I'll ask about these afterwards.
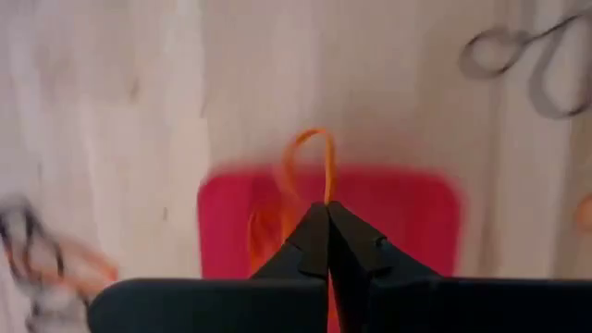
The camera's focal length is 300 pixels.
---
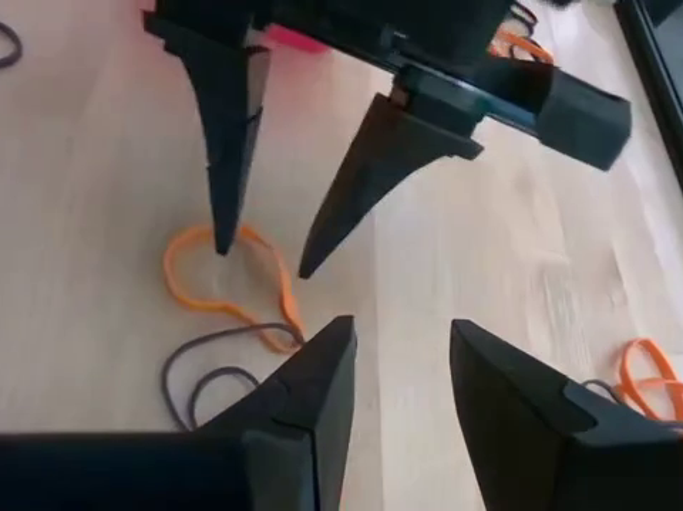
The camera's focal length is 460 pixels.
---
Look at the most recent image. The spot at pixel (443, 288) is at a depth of 9.6 inches.
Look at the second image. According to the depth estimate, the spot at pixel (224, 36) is 5.0 inches from the camera.
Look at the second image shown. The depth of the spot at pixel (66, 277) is 7.0 inches.
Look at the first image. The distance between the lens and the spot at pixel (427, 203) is 8.0 inches.
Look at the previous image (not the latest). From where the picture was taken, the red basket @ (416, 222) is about 8.1 inches away.
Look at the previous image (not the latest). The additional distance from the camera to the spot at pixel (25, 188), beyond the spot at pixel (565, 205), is 1.3 inches.
